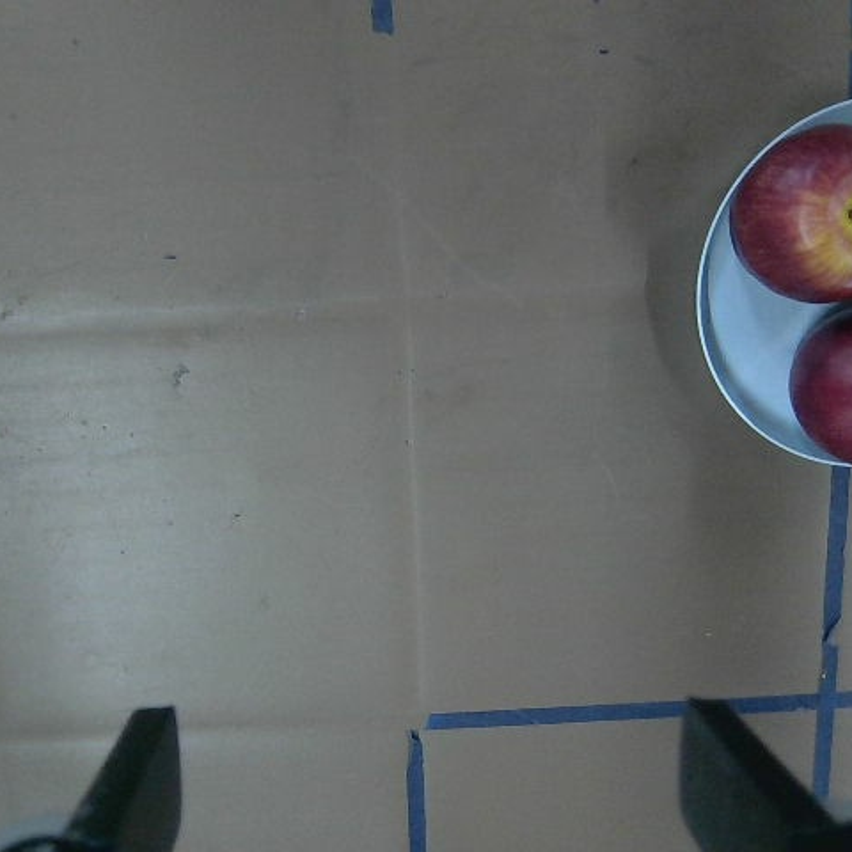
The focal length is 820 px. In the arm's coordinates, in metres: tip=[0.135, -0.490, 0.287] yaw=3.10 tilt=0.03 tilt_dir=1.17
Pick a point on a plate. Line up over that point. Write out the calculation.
Plate: at (753, 329)
Spot straight below the gripper: (394, 467)
Error right in the picture ≈ 0.188 m
Error up in the picture ≈ 0.072 m
Picture right, in the arm's axes = (cos(yaw), sin(yaw)) = (cos(3.10), sin(3.10)) = (-0.999, 0.042)
Picture up, in the arm's axes = (-sin(yaw), cos(yaw)) = (-0.042, -0.999)
Move = error right * picture right + error up * picture up = 0.188 * (-0.999, 0.042) + 0.072 * (-0.042, -0.999) = (-0.191, -0.064) m
Target = tip + move = (0.135, -0.490) + (-0.191, -0.064) = (-0.056, -0.554) m
Distance to move = sqrt((-0.191)^2 + (-0.064)^2) = 0.201 m
Lined up to begin with (within 0.02 m)? 0.201 >= 0.02, so no
